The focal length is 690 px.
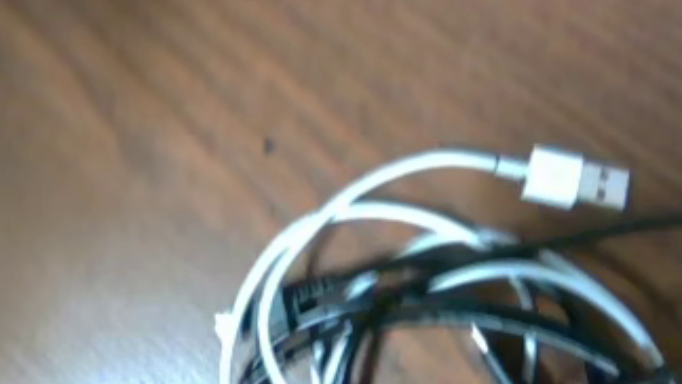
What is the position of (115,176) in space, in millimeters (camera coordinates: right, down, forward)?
(-76, -6, 223)

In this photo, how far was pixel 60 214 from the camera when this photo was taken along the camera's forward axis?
0.736ft

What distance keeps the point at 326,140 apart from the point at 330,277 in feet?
0.139

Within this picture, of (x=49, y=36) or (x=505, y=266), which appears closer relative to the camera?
(x=505, y=266)

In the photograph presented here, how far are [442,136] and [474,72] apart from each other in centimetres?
2.1

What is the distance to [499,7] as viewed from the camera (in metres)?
0.214

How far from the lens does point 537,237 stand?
0.665 feet

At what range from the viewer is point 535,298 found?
0.653ft

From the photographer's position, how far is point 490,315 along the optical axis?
191 mm

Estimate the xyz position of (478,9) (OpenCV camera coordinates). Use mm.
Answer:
(39, -53, 215)

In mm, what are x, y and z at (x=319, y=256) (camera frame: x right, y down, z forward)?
(-7, 20, 210)

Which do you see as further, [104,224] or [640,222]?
[104,224]

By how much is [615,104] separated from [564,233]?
38mm

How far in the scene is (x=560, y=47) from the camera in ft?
0.688

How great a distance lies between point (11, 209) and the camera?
0.745 ft

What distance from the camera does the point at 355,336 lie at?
0.198 metres

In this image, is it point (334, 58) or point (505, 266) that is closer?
point (505, 266)

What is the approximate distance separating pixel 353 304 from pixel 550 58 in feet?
0.295

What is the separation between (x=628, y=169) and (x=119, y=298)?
6.14 inches

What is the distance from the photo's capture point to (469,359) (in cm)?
20.0
